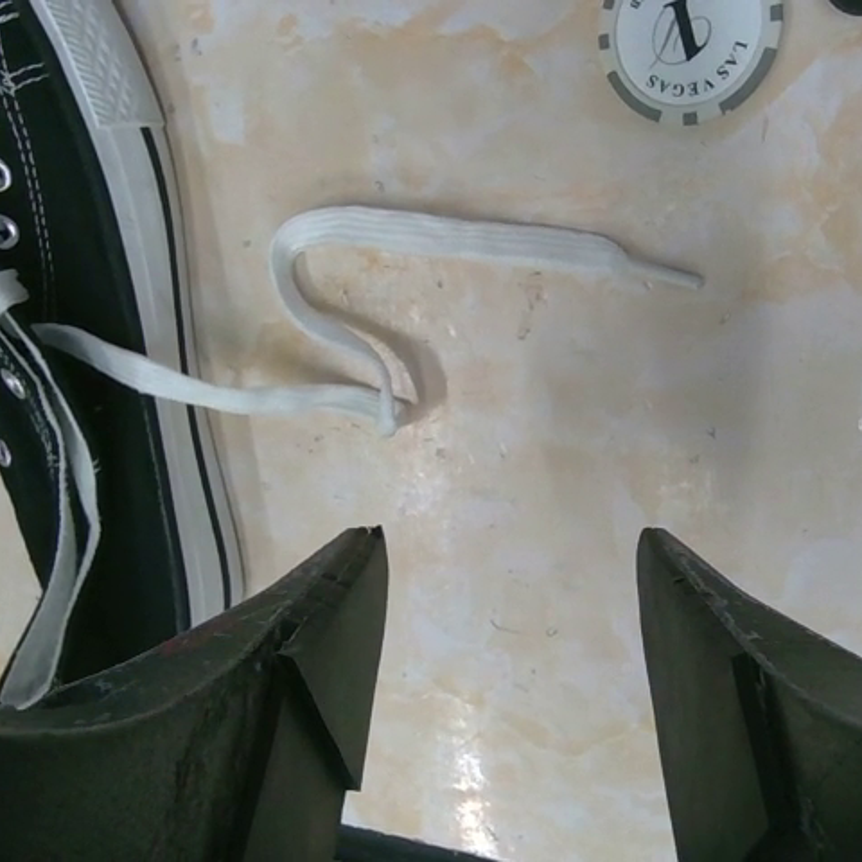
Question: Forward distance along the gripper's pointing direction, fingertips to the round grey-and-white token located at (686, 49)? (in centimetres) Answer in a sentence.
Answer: Along where the gripper points, the separation between its tips and the round grey-and-white token located at (686, 49) is 9.5 centimetres.

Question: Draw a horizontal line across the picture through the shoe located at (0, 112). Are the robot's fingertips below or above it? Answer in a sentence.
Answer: The robot's fingertips appear below the shoe located at (0, 112) in the picture.

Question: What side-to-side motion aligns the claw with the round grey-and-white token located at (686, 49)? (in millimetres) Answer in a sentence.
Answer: The lateral shift required before the jaws line up with the round grey-and-white token located at (686, 49) is 40 millimetres right.

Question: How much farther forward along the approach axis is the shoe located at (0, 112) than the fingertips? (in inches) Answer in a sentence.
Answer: The remaining forward travel before the fingers are even with the shoe located at (0, 112) is 4.6 inches.

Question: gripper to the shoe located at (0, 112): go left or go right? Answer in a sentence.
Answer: Relative to my fingers, the shoe located at (0, 112) is on my left.

